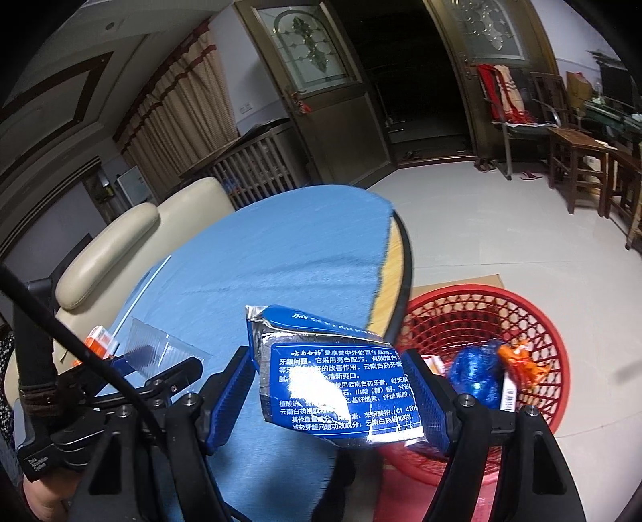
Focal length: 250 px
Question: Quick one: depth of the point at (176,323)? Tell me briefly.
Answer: Around 399 millimeters.

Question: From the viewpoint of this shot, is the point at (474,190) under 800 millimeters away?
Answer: no

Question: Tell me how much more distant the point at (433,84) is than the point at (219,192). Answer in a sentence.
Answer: The point at (433,84) is 1297 millimeters farther back.

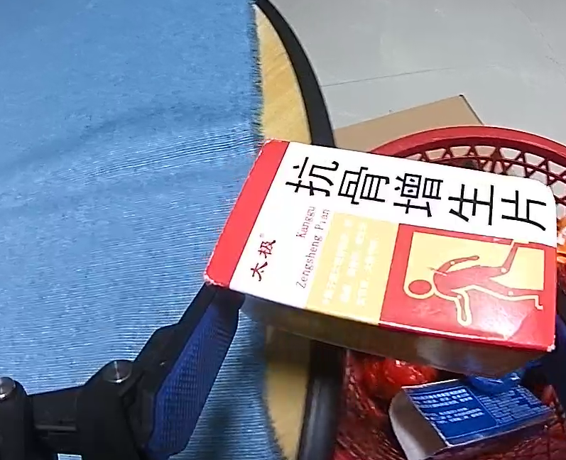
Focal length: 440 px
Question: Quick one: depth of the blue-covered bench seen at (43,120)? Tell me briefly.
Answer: Around 284 millimeters.

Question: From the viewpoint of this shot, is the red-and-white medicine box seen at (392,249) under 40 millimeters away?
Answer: no

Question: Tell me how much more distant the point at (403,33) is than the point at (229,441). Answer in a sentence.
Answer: The point at (403,33) is 1025 millimeters farther back.

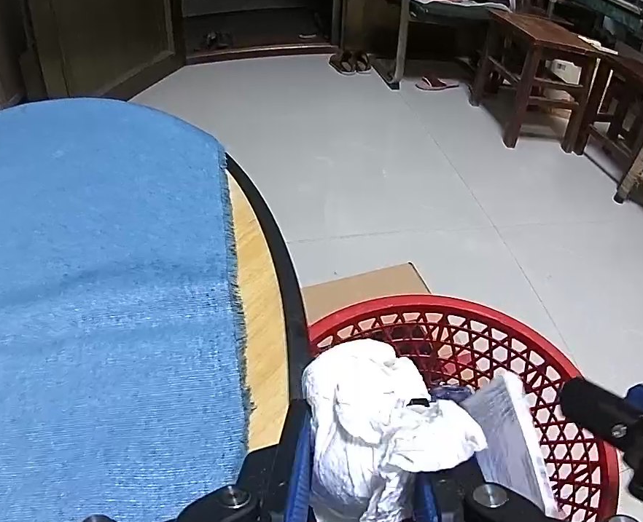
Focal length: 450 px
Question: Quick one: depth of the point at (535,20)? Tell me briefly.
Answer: Around 1587 millimeters.

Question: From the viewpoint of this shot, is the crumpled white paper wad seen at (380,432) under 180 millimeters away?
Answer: yes

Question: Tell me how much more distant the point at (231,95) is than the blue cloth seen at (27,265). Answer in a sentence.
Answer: The point at (231,95) is 1663 millimeters farther back.

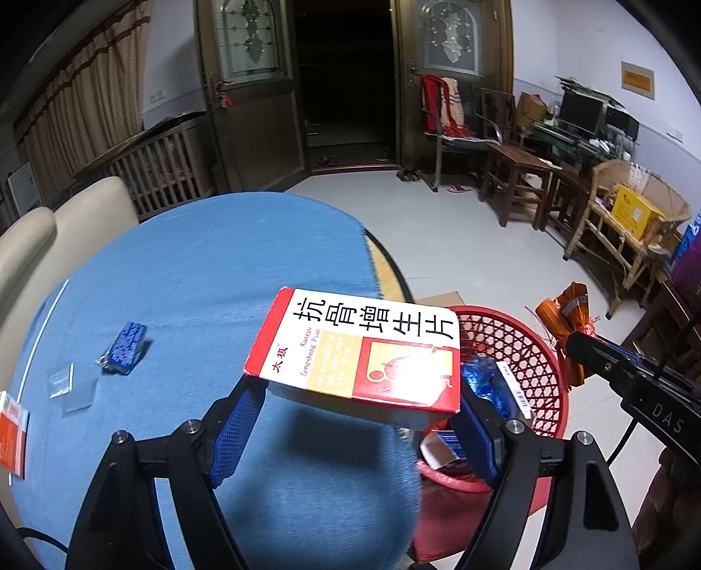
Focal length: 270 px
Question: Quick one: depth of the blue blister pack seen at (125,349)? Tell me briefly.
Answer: Around 237 millimeters.

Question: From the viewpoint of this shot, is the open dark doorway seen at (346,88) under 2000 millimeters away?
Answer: no

